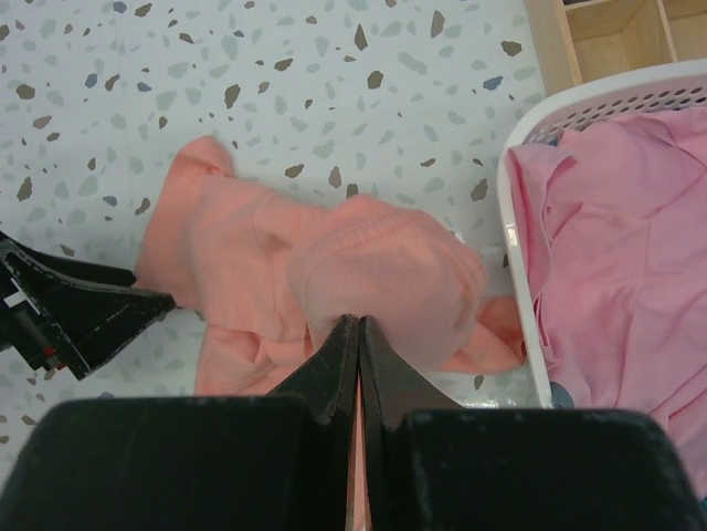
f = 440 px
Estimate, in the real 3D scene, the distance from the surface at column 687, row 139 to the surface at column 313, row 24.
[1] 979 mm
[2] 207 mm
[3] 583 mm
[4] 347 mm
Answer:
4
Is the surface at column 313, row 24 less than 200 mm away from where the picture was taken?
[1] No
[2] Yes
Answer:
1
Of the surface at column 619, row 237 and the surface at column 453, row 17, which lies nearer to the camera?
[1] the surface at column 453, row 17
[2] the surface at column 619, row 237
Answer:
2
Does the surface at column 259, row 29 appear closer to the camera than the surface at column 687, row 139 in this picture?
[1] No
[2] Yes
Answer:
1
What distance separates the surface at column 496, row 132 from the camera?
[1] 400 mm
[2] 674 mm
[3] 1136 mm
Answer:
1
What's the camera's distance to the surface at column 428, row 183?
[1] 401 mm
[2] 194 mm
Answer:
1
